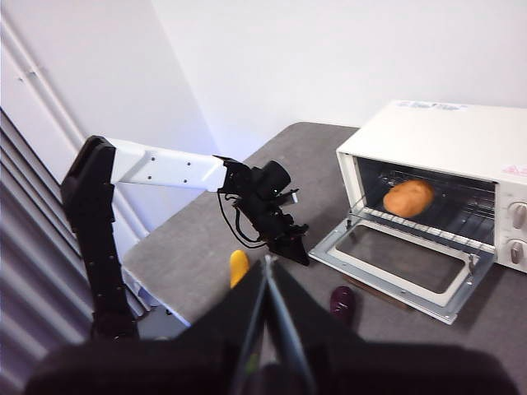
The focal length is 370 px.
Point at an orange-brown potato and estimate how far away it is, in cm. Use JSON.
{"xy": [408, 197], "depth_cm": 67.7}
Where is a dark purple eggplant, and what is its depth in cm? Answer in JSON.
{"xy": [342, 301], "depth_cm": 65.6}
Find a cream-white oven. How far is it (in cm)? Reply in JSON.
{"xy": [445, 136], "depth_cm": 65.3}
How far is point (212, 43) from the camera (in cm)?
142.0
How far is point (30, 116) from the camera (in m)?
1.358
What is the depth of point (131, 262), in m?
0.986
